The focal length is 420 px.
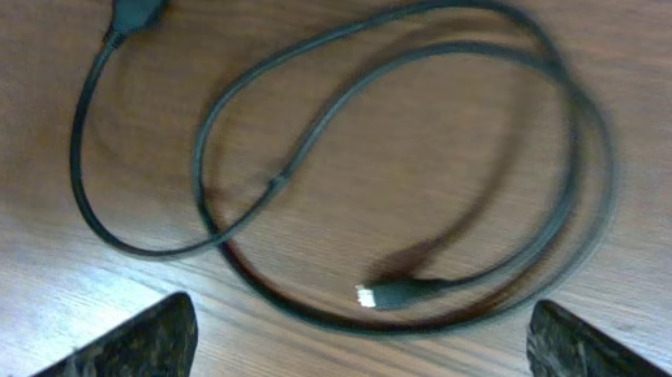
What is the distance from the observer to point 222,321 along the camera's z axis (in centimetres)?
26.3

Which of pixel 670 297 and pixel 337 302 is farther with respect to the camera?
pixel 337 302

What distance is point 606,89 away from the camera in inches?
7.16

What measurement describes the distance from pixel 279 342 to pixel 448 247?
0.114 meters

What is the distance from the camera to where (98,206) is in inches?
11.15

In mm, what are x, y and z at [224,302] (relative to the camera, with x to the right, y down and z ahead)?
(-66, 68, 261)

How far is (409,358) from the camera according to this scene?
0.747 feet

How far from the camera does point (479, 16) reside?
0.641 ft

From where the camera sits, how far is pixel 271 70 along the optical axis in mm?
233

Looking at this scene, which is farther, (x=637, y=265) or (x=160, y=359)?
(x=637, y=265)

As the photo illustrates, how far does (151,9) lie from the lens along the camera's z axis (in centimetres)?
24.2

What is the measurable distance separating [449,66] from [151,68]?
6.93 inches

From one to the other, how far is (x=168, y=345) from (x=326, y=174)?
0.496 feet

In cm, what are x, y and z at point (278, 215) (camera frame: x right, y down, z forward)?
(-3.2, 1.5, 24.3)

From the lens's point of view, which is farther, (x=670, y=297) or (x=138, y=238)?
(x=138, y=238)

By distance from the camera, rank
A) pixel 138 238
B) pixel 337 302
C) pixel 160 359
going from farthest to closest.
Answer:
pixel 138 238 > pixel 337 302 > pixel 160 359

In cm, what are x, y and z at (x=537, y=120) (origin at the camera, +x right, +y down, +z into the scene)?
(9.6, -3.2, 19.3)

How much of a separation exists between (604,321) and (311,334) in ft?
0.496

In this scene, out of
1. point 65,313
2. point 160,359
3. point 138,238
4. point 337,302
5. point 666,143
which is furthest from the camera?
point 65,313

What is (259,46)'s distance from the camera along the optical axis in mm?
234

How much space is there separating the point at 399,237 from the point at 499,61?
0.331 ft

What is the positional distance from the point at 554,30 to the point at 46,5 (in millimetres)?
305

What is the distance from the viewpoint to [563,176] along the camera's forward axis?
7.57 inches
